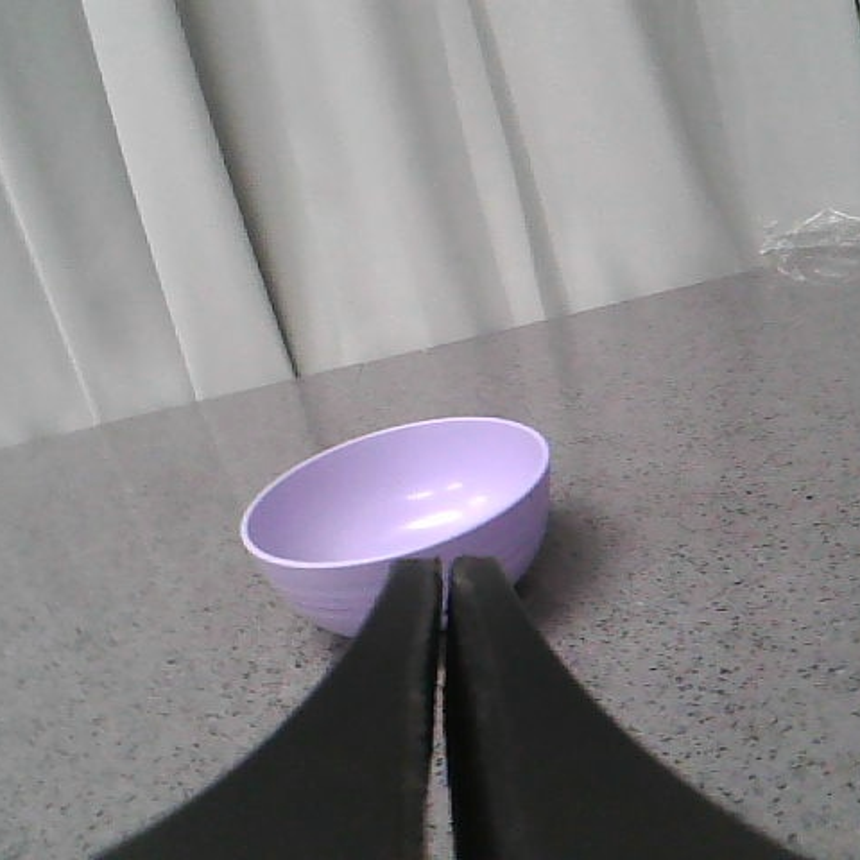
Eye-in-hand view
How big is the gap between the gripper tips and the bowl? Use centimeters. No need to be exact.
roughly 31 cm

